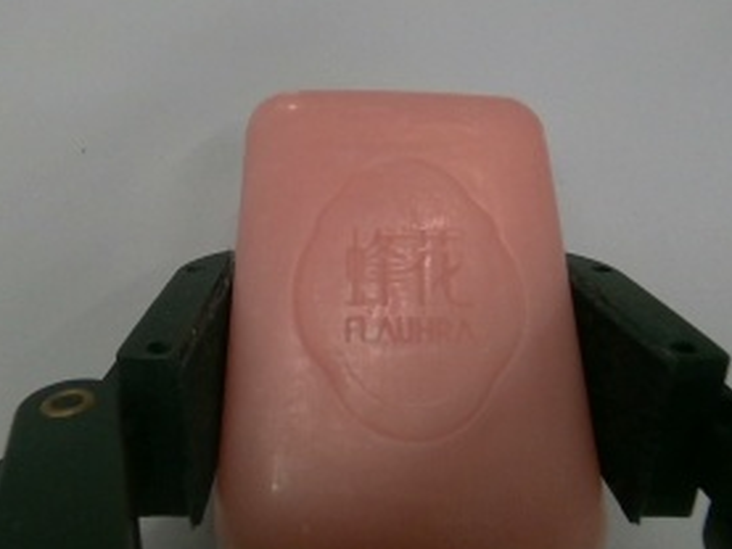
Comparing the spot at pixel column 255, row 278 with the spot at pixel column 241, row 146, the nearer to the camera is the spot at pixel column 255, row 278.
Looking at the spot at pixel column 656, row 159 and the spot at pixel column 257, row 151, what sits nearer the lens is the spot at pixel column 257, row 151.
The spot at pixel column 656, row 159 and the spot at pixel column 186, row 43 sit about 112 millimetres from each other.
